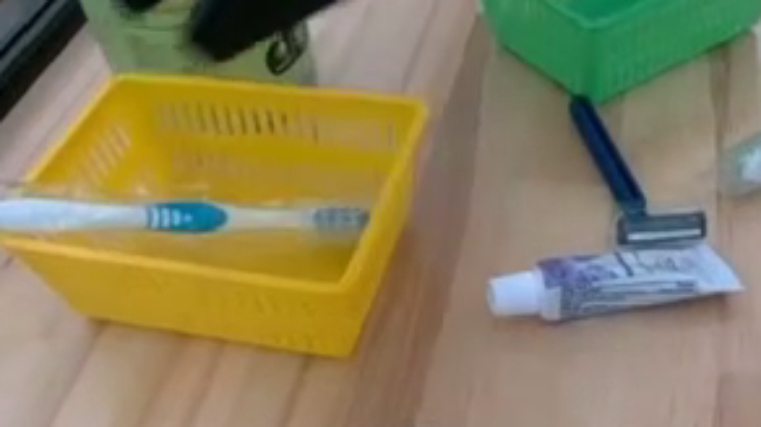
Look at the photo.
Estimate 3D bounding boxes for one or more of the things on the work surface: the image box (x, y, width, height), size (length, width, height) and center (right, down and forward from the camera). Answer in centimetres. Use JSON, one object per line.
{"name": "toothpaste tube", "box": [487, 242, 256, 81], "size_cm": [9.9, 2.2, 2.3], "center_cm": [9.4, 3.1, 33.2]}

